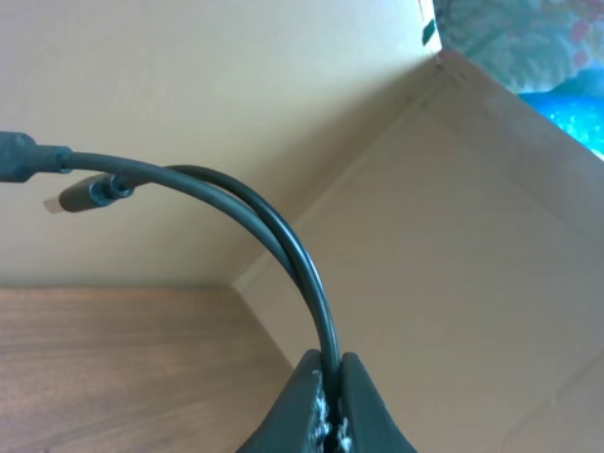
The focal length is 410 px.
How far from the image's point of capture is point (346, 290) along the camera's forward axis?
91.7 cm

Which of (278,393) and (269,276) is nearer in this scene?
(278,393)

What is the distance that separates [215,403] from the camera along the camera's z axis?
27.73 inches

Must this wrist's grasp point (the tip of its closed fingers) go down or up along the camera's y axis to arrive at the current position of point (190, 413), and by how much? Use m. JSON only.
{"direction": "down", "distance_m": 0.258}

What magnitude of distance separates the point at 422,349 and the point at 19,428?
0.666 m

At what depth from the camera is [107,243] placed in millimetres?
670

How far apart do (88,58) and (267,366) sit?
684mm

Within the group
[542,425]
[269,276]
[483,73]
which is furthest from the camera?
[269,276]

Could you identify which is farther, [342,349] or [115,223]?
[342,349]

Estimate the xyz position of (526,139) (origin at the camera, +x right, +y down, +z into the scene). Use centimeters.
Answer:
(46.6, -18.2, 80.8)

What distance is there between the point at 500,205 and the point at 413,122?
26.6 centimetres

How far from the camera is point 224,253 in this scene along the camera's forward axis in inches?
36.10

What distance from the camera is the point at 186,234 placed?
78.2 cm

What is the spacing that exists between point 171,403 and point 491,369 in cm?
58.5

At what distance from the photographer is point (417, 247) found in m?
0.864

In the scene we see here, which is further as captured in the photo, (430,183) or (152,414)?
(430,183)

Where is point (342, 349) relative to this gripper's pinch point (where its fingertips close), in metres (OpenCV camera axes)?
(0.085, 0.239, 0.808)

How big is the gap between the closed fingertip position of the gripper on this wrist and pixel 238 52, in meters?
0.532

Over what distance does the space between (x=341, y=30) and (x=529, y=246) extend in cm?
53.9

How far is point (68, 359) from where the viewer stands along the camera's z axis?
1.882 feet

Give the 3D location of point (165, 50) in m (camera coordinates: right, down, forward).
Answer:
(-0.156, -0.202, 0.481)

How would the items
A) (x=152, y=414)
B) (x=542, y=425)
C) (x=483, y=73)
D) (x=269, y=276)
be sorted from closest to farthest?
(x=152, y=414)
(x=542, y=425)
(x=483, y=73)
(x=269, y=276)

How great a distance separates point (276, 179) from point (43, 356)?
471 mm

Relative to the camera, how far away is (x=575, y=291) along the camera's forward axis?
731 mm

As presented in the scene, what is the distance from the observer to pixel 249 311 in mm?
1030

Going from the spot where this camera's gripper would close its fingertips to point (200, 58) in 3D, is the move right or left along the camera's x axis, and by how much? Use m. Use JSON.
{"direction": "left", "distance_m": 0.132}

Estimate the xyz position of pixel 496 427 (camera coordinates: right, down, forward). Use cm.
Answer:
(37.5, 38.7, 75.2)
